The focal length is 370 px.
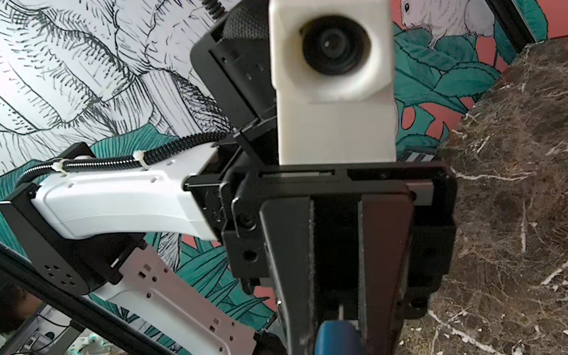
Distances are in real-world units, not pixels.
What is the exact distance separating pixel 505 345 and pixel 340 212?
0.34 metres

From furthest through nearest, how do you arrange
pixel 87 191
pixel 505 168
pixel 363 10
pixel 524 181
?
pixel 505 168 > pixel 524 181 > pixel 87 191 > pixel 363 10

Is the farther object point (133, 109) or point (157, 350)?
point (157, 350)

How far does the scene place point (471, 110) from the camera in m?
0.76

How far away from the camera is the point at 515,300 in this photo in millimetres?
387

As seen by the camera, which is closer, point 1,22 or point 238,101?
point 238,101

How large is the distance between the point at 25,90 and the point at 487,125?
2.692 ft

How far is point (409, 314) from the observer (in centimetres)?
16.9

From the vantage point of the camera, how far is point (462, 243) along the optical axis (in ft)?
1.70

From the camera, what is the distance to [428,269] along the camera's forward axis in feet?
0.53

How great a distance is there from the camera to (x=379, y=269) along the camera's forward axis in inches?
4.64

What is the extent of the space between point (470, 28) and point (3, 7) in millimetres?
852

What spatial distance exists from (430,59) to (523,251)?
19.24 inches

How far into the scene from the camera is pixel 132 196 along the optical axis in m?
0.32

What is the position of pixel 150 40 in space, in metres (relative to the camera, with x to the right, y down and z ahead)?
(-0.227, -0.220, 0.725)

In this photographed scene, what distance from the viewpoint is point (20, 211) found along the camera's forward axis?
0.36m

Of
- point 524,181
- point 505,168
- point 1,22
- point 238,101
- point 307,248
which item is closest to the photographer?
point 307,248

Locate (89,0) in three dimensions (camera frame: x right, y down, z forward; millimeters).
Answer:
(-315, -268, 703)

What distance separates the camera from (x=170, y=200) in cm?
29.7

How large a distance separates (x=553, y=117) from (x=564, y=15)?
25.8cm

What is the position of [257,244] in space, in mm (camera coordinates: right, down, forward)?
(-11, 29, 167)

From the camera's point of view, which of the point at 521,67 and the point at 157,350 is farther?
the point at 157,350

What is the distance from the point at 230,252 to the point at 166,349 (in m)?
0.74
